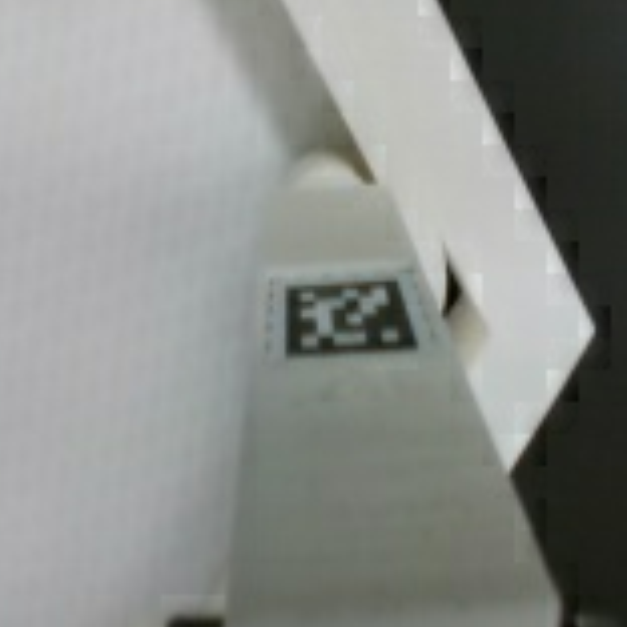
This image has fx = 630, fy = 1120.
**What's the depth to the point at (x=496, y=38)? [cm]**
Around 17.8 centimetres

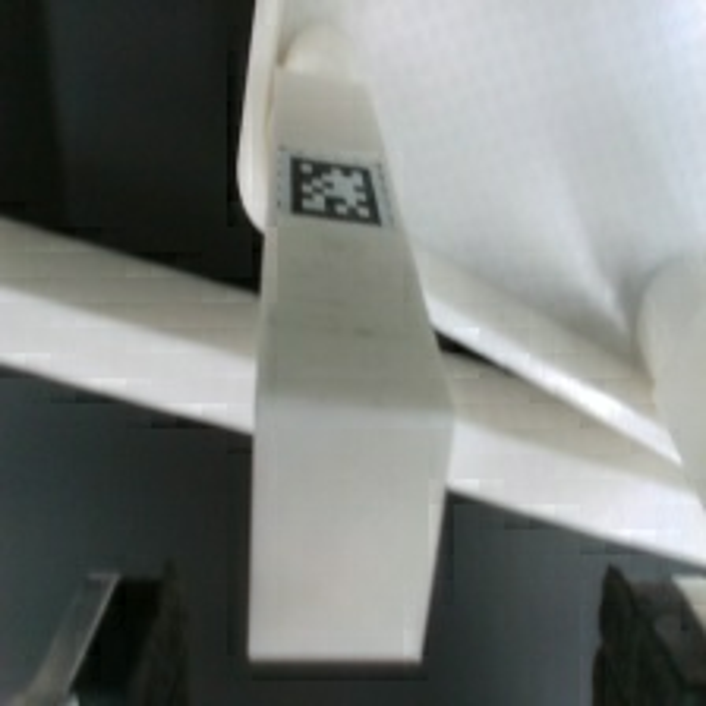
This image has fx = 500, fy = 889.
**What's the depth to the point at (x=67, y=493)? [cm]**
Around 26.5 centimetres

